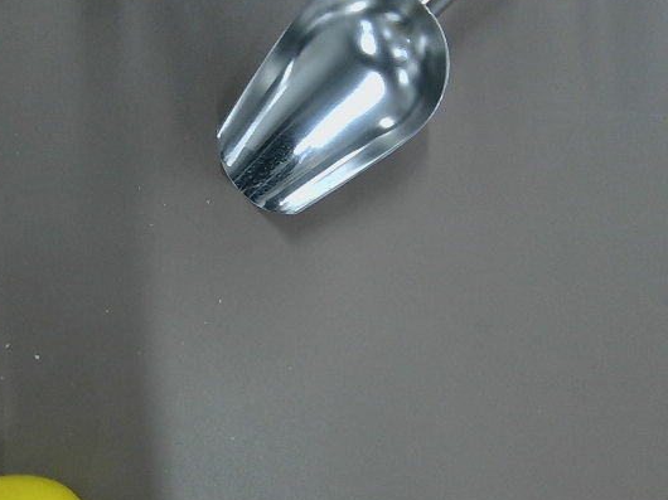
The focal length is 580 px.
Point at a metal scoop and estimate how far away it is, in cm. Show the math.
Position in the image: (349, 83)
Opposite edges: (301, 12), (434, 111)
Span in pixels = sqrt((434 - 301)^2 + (111 - 12)^2) = 166 px
True span: about 9.6 cm
Depth = focal length * true span / span in pixels = 580 * 9.6 / 166 = 33.5 cm
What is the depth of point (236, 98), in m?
0.369
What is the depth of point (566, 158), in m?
0.378
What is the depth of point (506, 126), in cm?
37.6
